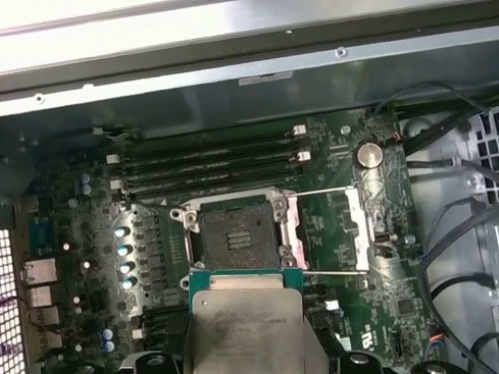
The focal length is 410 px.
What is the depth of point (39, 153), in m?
0.296
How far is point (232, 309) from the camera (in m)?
0.156
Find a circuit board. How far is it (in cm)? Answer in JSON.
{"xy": [308, 194], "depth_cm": 32.5}
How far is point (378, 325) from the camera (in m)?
0.316
